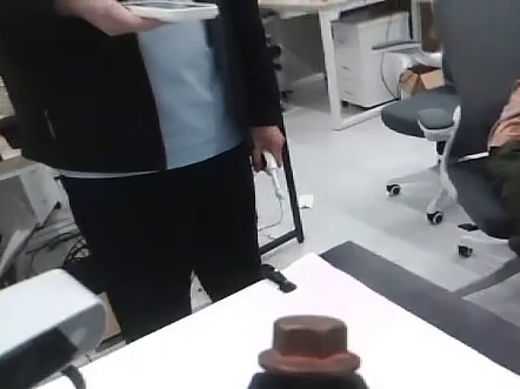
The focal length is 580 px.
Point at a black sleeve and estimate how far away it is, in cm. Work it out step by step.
Pixel: (253, 65)
Endpoints: (238, 65), (270, 59)
Size in pixels = sqrt((270 - 238)^2 + (65 - 59)^2) = 33 px
Actual size: about 6.4 cm
Depth = focal length * actual size / size in pixels = 580 * 6.4 / 33 = 112.5 cm
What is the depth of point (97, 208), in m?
1.027
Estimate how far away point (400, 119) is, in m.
2.260
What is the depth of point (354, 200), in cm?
267.6
